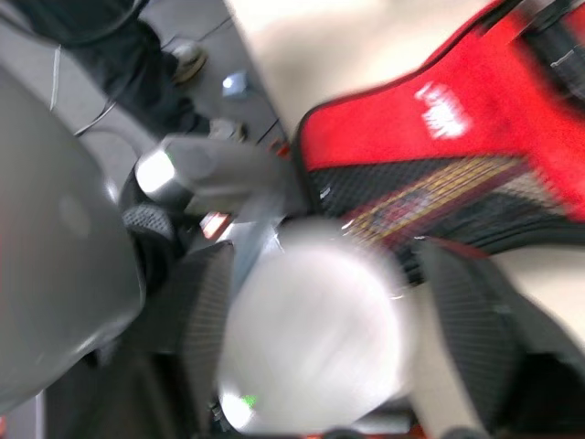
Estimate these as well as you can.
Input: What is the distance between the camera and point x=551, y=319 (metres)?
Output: 0.067 metres
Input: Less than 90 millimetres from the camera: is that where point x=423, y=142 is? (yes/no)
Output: no
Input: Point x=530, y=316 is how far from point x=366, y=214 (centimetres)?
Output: 13.2 centimetres
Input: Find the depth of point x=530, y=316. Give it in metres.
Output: 0.067 metres
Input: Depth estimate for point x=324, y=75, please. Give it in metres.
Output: 0.257 metres
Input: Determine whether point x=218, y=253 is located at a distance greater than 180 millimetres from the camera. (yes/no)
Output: no
